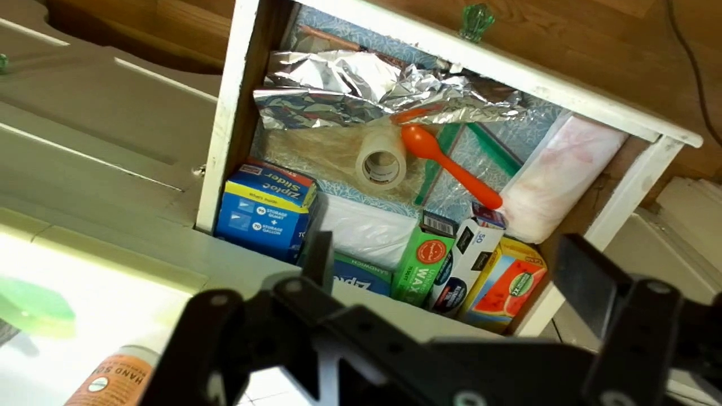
the tape roll near <382, 154> grasp width (m) ... 0.054
range the blue Ziploc box near <269, 204> to the tape roll near <382, 154> (m) ... 0.145
